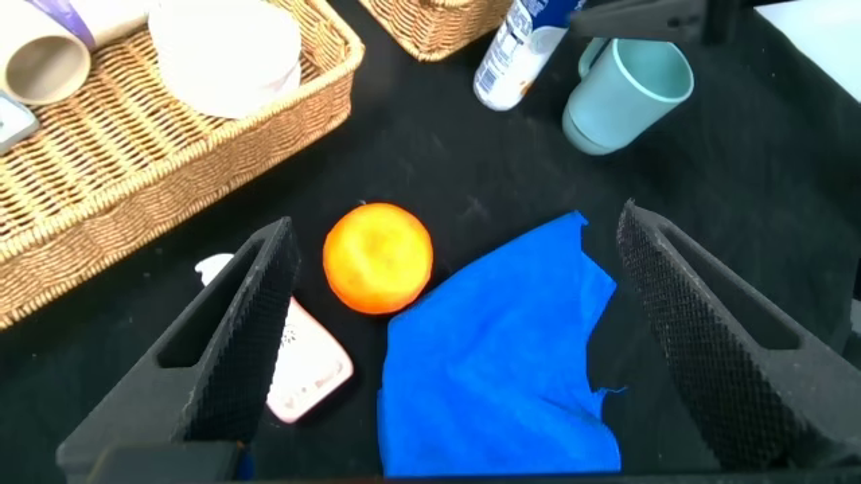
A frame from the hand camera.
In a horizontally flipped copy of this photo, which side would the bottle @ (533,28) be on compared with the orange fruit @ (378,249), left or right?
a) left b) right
a
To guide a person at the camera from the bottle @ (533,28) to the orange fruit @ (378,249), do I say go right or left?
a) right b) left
b
